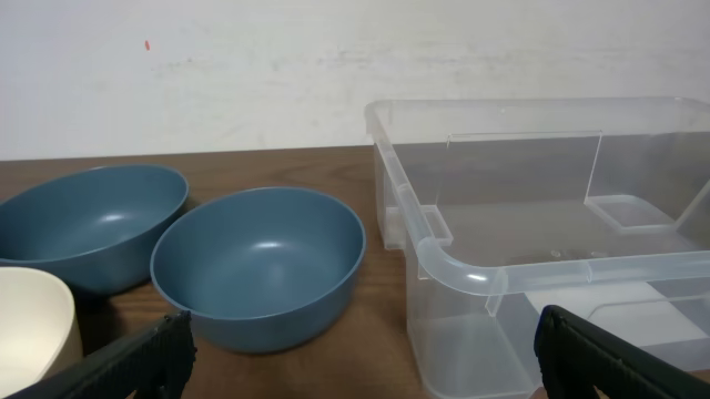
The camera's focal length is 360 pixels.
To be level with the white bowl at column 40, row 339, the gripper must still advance 119 mm.
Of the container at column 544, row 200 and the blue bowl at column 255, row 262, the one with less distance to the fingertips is the blue bowl.
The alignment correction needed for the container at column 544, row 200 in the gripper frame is 232 mm right and 123 mm down.
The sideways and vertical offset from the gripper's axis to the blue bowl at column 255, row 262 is 97 mm left and 133 mm down.
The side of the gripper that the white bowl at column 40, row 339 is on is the left.
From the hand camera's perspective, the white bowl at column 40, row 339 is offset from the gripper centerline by 135 mm down.
